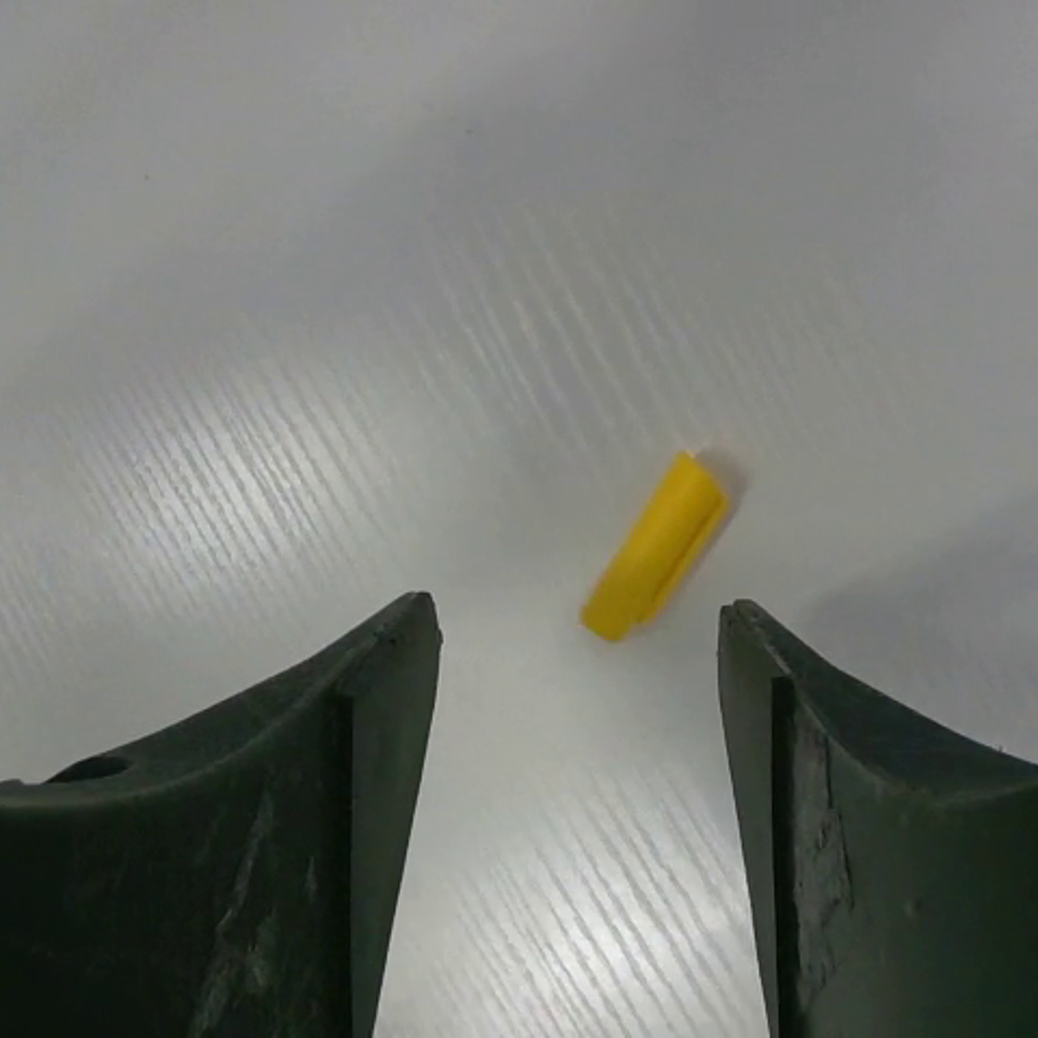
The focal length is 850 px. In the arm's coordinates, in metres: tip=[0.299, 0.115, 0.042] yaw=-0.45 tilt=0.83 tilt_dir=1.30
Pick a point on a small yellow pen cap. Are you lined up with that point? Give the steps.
Small yellow pen cap: pixel (654, 546)
Spot straight below the gripper: (624, 583)
Gap right in the picture ≈ 0.007 m
Gap up in the picture ≈ 0.009 m
Picture right, in the arm's axes = (cos(yaw), sin(yaw)) = (cos(-0.45), sin(-0.45)) = (0.900, -0.435)
Picture up, in the arm's axes = (-sin(yaw), cos(yaw)) = (0.435, 0.900)
Move = gap right × picture right + gap up × picture up = 0.007 × (0.900, -0.435) + 0.009 × (0.435, 0.900) = (0.010, 0.005) m
Goal = tip + move = (0.299, 0.115) + (0.010, 0.005) = (0.309, 0.120) m
Distance to move = √(0.010² + 0.005²) = 0.011 m
Lined up (within 0.02 m)? 0.011 < 0.02, so yes
